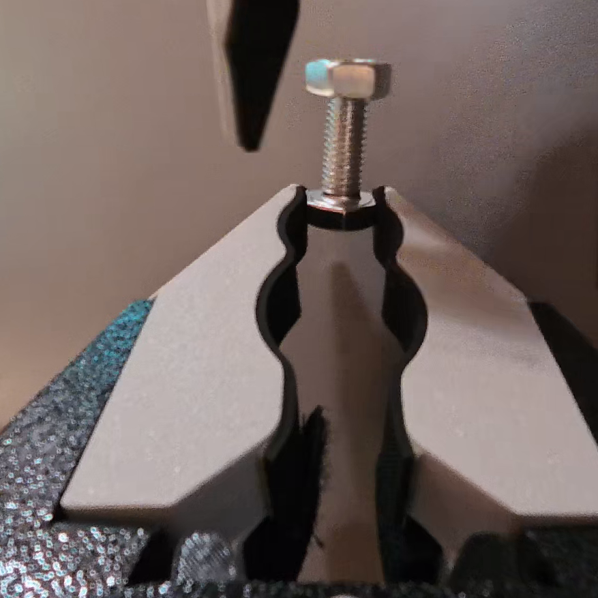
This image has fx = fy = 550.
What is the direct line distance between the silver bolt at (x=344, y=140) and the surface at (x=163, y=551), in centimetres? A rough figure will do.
9 cm
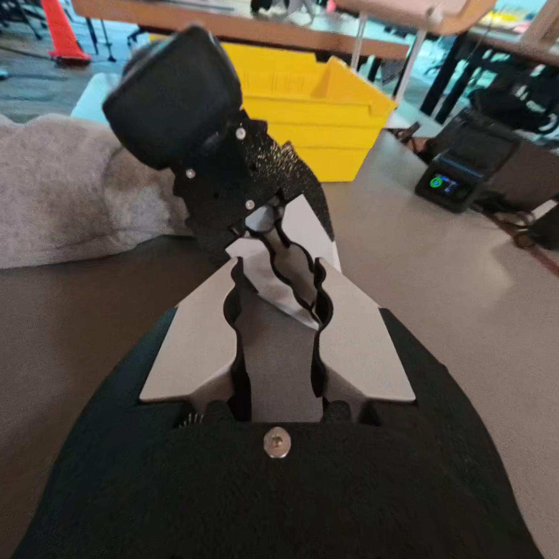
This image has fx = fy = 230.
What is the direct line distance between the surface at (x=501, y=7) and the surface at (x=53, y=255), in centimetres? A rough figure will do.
496 cm
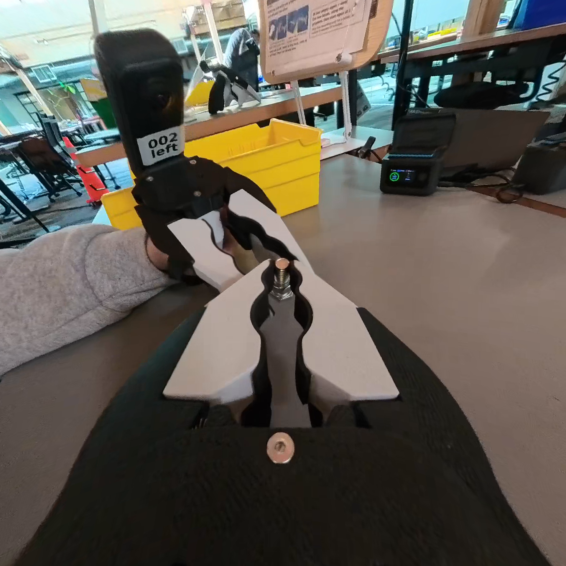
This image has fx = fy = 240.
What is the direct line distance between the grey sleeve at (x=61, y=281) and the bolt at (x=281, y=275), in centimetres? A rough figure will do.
22 cm
